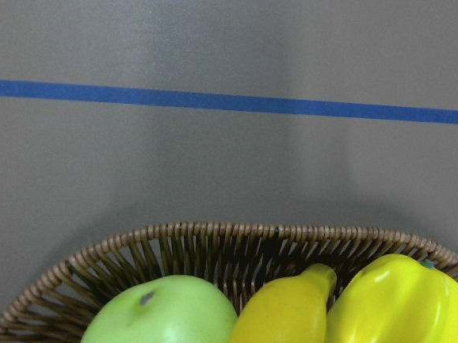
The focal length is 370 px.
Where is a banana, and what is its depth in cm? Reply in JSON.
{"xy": [276, 342], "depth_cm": 13.5}
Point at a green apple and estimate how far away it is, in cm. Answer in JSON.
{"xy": [165, 329], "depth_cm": 15.4}
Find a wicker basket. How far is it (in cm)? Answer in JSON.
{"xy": [32, 341], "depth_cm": 18.1}
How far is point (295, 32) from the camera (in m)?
0.25
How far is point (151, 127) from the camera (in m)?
0.23
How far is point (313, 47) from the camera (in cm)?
24.8
